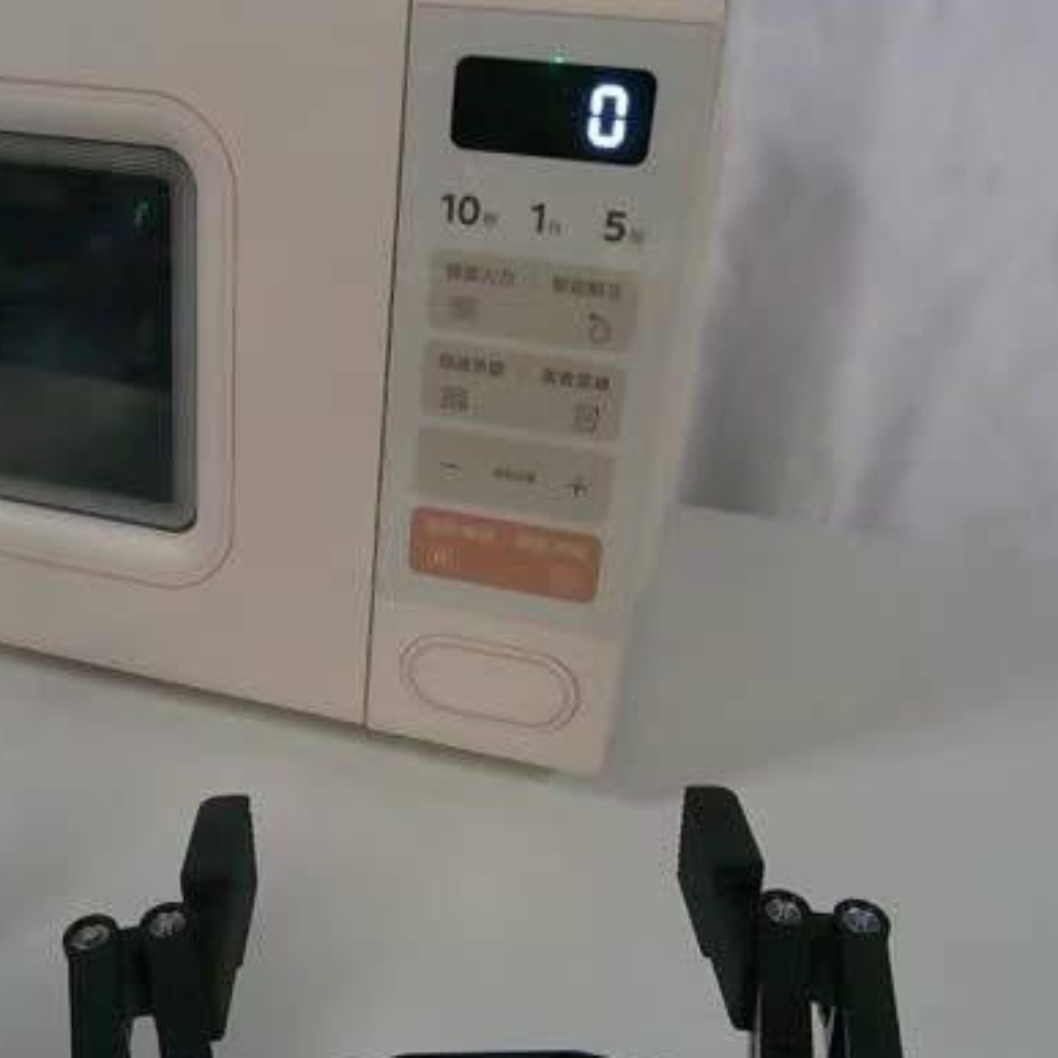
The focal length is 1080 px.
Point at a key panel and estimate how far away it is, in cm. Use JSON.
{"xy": [520, 463], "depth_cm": 31.4}
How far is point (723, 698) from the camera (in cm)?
42.8
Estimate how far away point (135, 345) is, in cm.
34.1
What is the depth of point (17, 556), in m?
0.38
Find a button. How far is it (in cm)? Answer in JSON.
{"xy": [493, 679], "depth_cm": 34.7}
